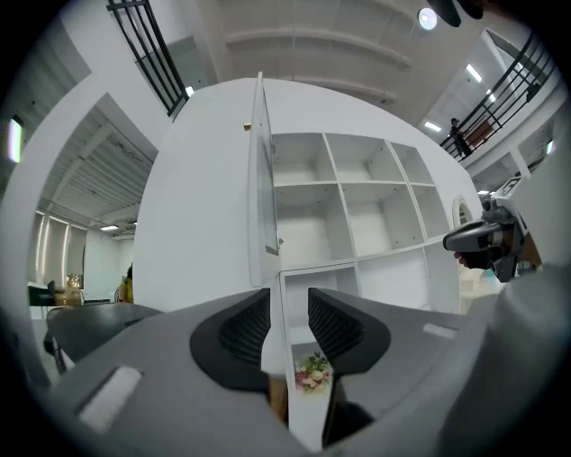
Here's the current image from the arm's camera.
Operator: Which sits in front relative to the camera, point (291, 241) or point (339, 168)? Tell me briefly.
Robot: Going with point (291, 241).
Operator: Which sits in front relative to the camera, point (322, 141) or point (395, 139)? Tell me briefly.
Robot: Going with point (322, 141).
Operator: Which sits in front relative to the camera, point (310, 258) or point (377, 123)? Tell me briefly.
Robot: Going with point (310, 258).
